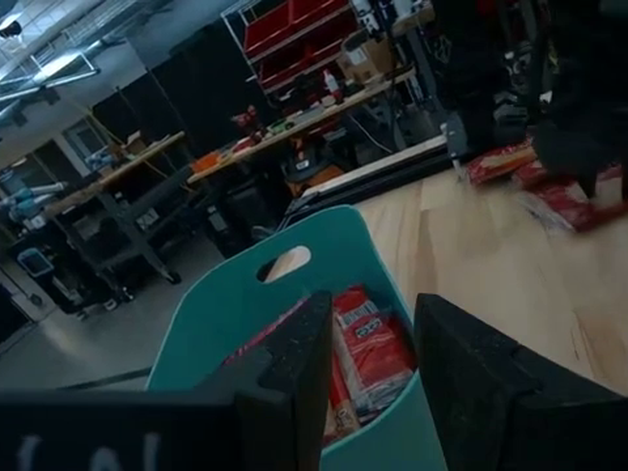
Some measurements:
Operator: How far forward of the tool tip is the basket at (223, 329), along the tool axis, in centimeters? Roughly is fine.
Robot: Roughly 26 cm
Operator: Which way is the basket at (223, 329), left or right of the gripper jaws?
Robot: Left
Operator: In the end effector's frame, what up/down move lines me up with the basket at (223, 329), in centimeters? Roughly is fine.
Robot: 17 cm down
